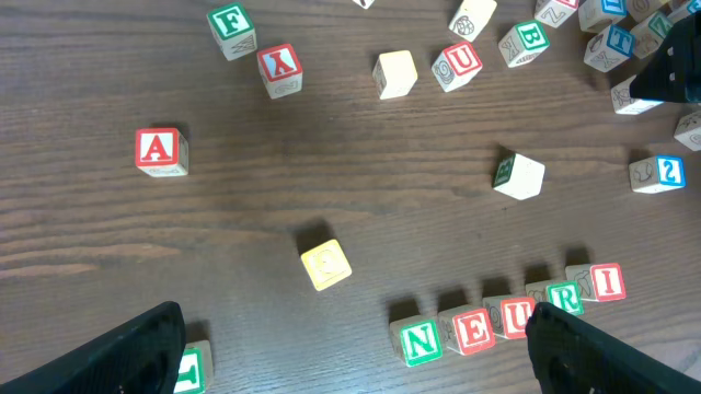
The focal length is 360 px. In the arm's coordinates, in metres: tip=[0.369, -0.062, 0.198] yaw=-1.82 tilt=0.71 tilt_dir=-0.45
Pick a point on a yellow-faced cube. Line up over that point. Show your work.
Yellow-faced cube: pixel (326, 266)
Spot straight below the gripper: (306, 296)
Error right in the picture: about 0.013 m
Error up in the picture: about 0.024 m
Picture right, in the arm's axes = (cos(yaw), sin(yaw)) = (cos(-1.82), sin(-1.82)) = (-0.247, -0.969)
Picture up, in the arm's axes = (-sin(yaw), cos(yaw)) = (0.969, -0.247)
Move = error right * picture right + error up * picture up = 0.013 * (-0.247, -0.969) + 0.024 * (0.969, -0.247) = (0.020, -0.019) m
New position = tip + move = (0.369, -0.062) + (0.020, -0.019) = (0.389, -0.081) m
Distance to move = sqrt(0.020^2 + (-0.019)^2) = 0.028 m
Lined up already (within 0.02 m)? 0.028 >= 0.02, so no
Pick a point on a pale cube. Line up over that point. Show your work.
Pale cube: pixel (456, 67)
Spot straight below the gripper: (306, 296)
Error right in the picture: about 0.125 m
Error up in the picture: about 0.205 m
Picture right, in the arm's axes = (cos(yaw), sin(yaw)) = (cos(-1.82), sin(-1.82)) = (-0.247, -0.969)
Picture up, in the arm's axes = (-sin(yaw), cos(yaw)) = (0.969, -0.247)
Move = error right * picture right + error up * picture up = 0.125 * (-0.247, -0.969) + 0.205 * (0.969, -0.247) = (0.168, -0.172) m
New position = tip + move = (0.369, -0.062) + (0.168, -0.172) = (0.537, -0.234) m
Distance to move = sqrt(0.168^2 + (-0.172)^2) = 0.240 m
Lined up already (within 0.02 m)? 0.240 >= 0.02, so no
